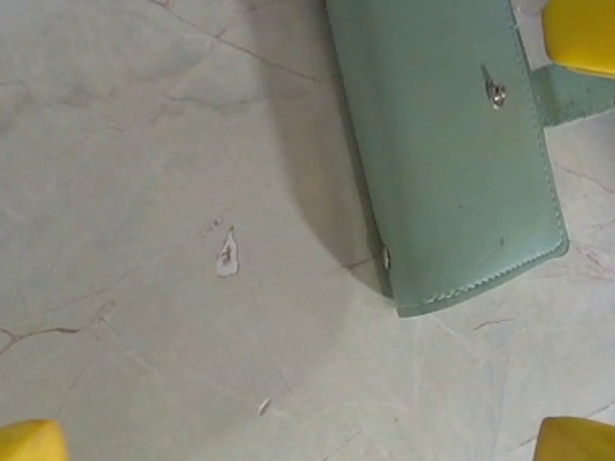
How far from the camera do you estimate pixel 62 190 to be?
12.8 centimetres

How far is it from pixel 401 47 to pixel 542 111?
0.072m

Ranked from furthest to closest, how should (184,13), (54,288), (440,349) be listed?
(440,349) → (184,13) → (54,288)

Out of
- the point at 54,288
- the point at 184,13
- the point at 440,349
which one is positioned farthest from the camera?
the point at 440,349

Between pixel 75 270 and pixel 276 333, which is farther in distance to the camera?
pixel 276 333

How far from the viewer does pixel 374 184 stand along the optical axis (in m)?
0.167

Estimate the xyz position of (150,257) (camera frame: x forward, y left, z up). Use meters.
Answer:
(0.137, 0.034, -0.006)

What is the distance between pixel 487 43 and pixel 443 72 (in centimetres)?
2.5

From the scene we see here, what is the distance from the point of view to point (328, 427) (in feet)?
0.519

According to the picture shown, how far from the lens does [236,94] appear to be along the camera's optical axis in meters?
0.154

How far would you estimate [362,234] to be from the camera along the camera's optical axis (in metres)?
0.172

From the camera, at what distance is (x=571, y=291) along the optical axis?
0.728 ft

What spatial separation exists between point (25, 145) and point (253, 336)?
0.214 feet

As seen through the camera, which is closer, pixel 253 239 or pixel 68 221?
pixel 68 221

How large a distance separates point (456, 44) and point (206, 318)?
0.338ft

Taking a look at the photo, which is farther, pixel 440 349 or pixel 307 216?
pixel 440 349

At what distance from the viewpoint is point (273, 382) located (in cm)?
15.1

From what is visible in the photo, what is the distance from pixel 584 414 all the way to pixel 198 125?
163 mm

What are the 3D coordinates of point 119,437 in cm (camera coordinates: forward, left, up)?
(12.9, 3.8, -4.2)

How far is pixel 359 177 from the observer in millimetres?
174

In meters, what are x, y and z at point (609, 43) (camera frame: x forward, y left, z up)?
(0.142, -0.067, 0.042)

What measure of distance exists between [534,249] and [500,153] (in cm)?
3.1

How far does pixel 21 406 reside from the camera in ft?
0.392
